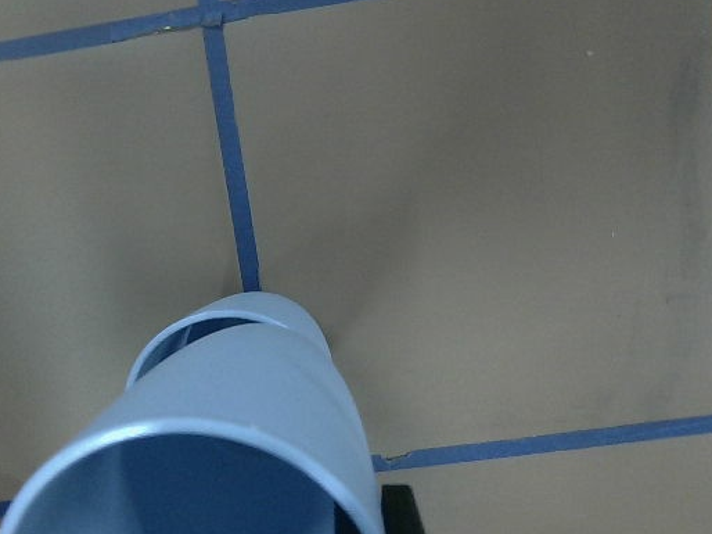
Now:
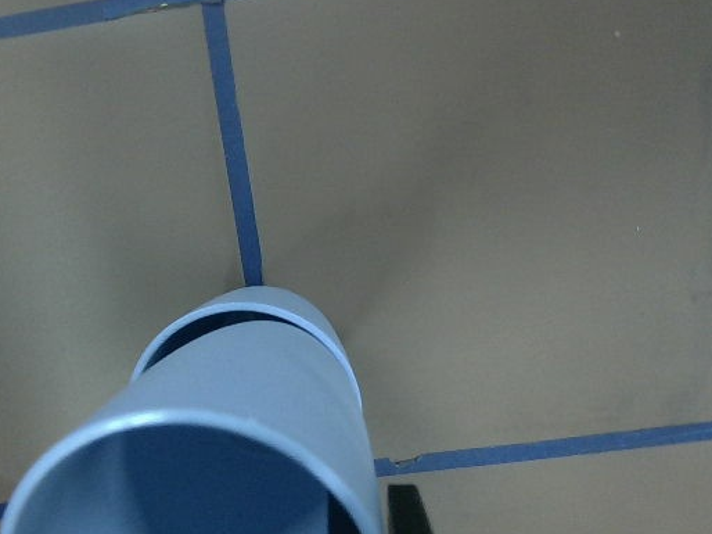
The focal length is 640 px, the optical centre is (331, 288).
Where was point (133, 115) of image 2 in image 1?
[138, 130]
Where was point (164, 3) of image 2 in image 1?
[167, 26]
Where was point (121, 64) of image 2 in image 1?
[126, 83]
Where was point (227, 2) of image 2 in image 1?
[227, 25]
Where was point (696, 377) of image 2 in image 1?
[671, 376]
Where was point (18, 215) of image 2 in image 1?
[28, 225]
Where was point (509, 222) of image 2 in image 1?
[491, 229]
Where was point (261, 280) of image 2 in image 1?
[258, 286]
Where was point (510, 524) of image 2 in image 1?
[497, 519]
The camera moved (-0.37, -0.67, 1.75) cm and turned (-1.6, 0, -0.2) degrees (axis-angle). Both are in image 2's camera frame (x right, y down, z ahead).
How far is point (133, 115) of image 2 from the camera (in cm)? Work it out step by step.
In image 1: (138, 130)
Lens distortion: small
Corrected for the turn = (138, 130) rotated by (1.6, 0, 0.2) degrees = (137, 110)
Parallax in y = 110 - 115 = -5 px, too small to triangulate
Estimated depth ≈ 30.0 cm
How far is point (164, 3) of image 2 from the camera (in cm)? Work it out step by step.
In image 1: (167, 26)
Lens distortion: small
Corrected for the turn = (167, 26) rotated by (1.6, 0, 0.2) degrees = (166, 4)
Parallax in x = 166 - 164 = 2 px, too small to triangulate
Estimated depth ≈ 29.0 cm
